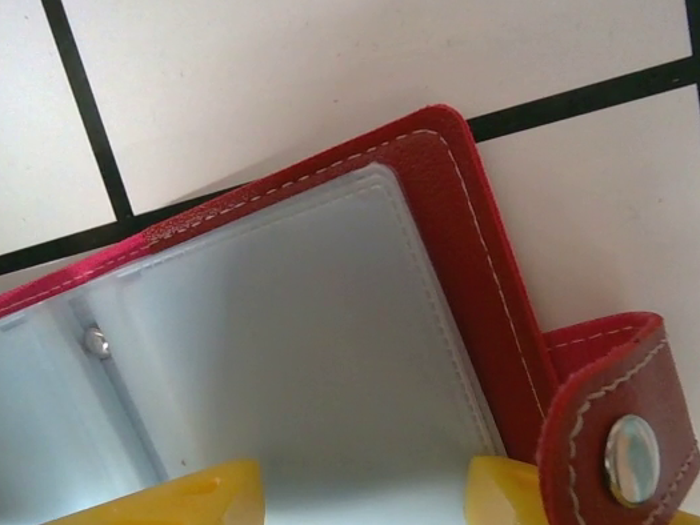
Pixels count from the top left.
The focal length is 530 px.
Tell me how far into the scene the spot at pixel (563, 17) sits, measured from the camera. A rough figure will do. -> Around 8 cm.
Depth estimate for the spot at pixel (330, 247), please. A rough figure will do. -> Around 8 cm.
Tell me how far into the scene the spot at pixel (8, 239) sits, measured from the camera. A rough figure will do. -> Around 11 cm.
The spot at pixel (608, 319) is how far from the camera? A rough figure will do. -> Around 8 cm.
Find the distance between the spot at pixel (570, 61) and the camera. A rough figure will do. -> Around 8 cm.
